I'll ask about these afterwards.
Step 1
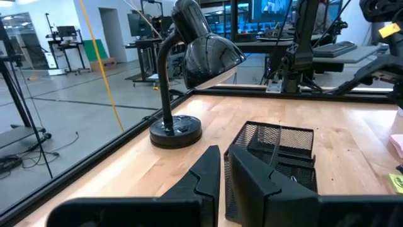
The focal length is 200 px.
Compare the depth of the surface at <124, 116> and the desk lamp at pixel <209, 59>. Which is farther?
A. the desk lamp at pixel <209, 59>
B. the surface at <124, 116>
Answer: B. the surface at <124, 116>
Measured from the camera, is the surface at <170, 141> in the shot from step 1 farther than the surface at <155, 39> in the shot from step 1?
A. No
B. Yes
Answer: A. No
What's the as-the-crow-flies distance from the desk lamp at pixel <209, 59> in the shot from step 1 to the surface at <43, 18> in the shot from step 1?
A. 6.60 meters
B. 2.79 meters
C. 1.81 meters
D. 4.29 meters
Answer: A. 6.60 meters
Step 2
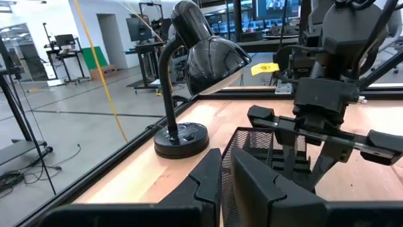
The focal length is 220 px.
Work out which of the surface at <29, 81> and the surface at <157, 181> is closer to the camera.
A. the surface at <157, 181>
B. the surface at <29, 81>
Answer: A. the surface at <157, 181>
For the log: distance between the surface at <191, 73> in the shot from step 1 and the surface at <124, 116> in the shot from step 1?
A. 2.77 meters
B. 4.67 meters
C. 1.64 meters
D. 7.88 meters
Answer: A. 2.77 meters
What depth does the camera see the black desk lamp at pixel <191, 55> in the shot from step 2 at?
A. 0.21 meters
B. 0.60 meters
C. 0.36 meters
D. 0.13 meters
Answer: C. 0.36 meters
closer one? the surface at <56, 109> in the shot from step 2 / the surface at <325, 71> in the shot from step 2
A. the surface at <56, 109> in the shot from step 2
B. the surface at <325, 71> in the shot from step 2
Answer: B. the surface at <325, 71> in the shot from step 2
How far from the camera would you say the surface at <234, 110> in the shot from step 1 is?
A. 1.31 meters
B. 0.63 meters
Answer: B. 0.63 meters
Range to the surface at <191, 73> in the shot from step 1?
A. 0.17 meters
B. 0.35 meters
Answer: B. 0.35 meters
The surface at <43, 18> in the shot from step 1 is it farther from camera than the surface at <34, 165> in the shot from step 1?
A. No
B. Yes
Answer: B. Yes
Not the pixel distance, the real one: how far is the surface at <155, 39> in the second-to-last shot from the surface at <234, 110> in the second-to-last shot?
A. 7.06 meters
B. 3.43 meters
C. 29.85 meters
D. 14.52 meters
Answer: B. 3.43 meters
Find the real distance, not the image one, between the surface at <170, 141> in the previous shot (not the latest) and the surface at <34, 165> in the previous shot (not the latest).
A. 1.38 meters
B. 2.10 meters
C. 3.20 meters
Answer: B. 2.10 meters
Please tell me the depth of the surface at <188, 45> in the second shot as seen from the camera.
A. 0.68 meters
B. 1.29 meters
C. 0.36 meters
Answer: C. 0.36 meters
